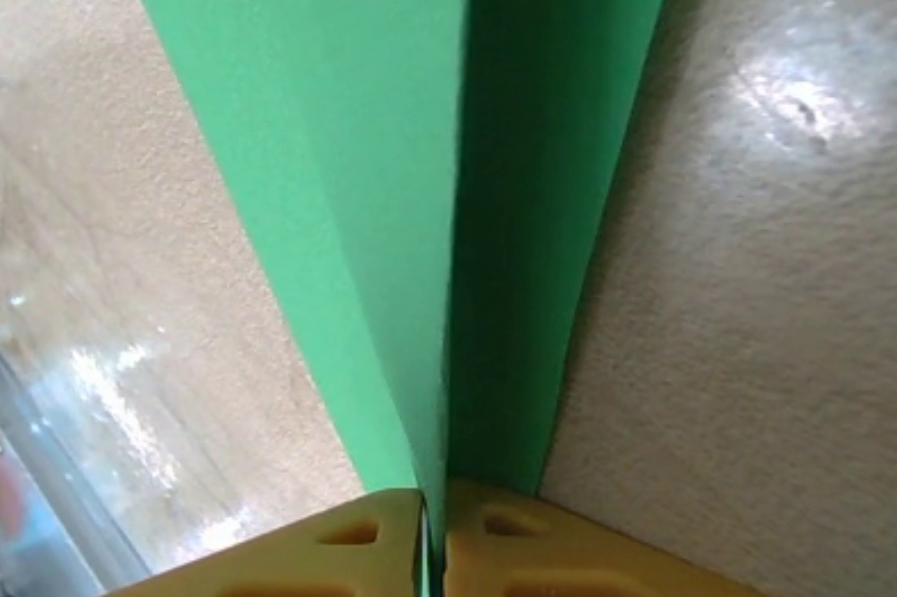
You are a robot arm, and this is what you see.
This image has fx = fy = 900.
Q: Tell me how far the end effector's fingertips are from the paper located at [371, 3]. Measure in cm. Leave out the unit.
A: 5.5
